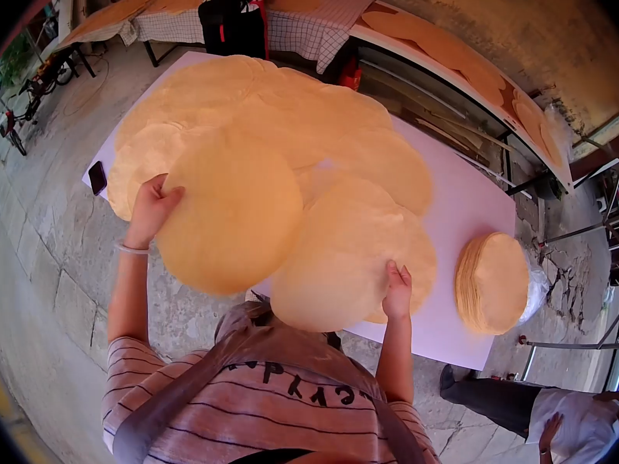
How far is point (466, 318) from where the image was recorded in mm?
633

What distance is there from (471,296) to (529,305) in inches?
38.72

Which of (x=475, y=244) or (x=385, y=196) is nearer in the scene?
(x=385, y=196)

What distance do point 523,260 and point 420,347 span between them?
538 mm

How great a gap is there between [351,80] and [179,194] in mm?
1484

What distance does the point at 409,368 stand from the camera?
14.96 inches

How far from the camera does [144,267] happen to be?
31.2cm

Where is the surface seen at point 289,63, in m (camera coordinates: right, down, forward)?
(-0.169, -1.340, 1.547)

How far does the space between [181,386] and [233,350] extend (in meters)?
0.097

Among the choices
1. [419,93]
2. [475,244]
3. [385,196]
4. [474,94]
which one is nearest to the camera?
[385,196]

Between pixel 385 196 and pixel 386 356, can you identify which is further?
pixel 385 196

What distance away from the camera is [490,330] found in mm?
590

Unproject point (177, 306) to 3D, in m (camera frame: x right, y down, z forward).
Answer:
(-0.812, 0.455, 1.250)

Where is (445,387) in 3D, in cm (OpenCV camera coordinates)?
(98.4, 113.4, 125.2)

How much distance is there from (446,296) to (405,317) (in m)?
0.467

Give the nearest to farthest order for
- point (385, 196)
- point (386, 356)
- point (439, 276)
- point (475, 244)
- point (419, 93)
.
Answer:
point (386, 356) < point (385, 196) < point (475, 244) < point (439, 276) < point (419, 93)

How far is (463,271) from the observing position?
0.672 m

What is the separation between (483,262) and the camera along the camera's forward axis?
0.612 meters

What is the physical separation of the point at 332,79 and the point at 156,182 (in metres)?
1.463

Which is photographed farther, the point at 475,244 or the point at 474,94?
the point at 474,94

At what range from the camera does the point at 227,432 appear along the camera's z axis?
0.139 metres

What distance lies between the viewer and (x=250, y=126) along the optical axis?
28.46 inches

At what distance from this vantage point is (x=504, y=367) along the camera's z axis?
139.4 centimetres
